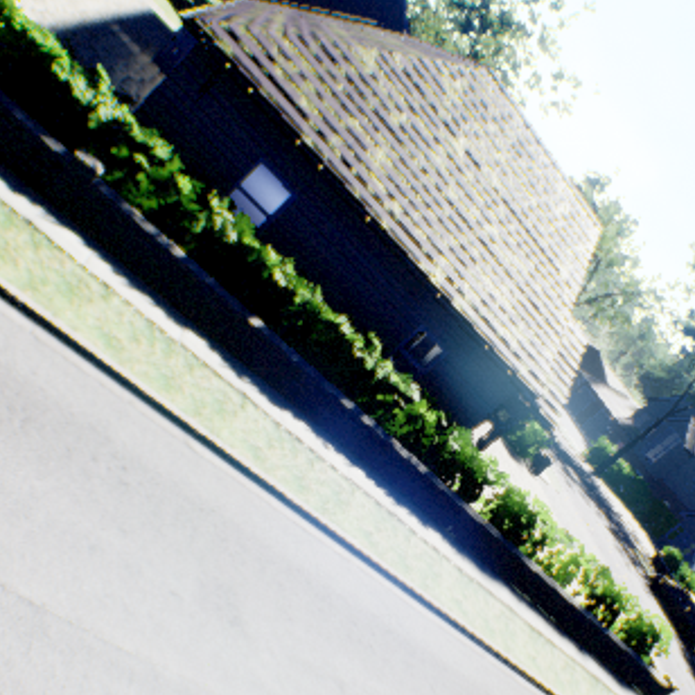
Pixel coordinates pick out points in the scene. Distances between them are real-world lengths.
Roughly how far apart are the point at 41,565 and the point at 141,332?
5401mm

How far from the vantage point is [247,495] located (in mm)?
10969

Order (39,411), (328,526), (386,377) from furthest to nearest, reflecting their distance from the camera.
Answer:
(386,377), (328,526), (39,411)

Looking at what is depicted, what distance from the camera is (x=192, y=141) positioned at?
1594 centimetres

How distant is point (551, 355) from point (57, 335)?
1272 cm

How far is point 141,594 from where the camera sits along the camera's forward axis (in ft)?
25.4

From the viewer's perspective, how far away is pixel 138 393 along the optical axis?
35.5 feet

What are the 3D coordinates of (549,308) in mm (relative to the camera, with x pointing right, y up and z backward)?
(5607, 1017, -19562)

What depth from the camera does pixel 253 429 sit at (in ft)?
41.1

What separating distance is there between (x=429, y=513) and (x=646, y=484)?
45534 millimetres

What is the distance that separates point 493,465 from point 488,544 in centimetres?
195

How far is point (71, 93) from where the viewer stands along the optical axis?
13173 mm

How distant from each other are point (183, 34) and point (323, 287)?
14696 millimetres

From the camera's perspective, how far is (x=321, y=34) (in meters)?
19.3

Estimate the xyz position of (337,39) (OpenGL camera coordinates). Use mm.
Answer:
(-3, 7060, -18860)

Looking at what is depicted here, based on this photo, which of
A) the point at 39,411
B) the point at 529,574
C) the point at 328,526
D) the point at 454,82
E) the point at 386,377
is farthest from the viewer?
the point at 454,82

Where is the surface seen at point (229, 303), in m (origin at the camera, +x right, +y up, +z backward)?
(-2.02, 0.67, -14.01)

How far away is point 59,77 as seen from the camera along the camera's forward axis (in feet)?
43.0

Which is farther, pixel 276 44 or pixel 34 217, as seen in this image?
pixel 276 44

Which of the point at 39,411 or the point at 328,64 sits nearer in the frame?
the point at 39,411

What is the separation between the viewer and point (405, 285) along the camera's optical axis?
17261 mm

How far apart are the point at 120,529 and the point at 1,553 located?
5.08 ft

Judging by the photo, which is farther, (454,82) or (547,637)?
(454,82)
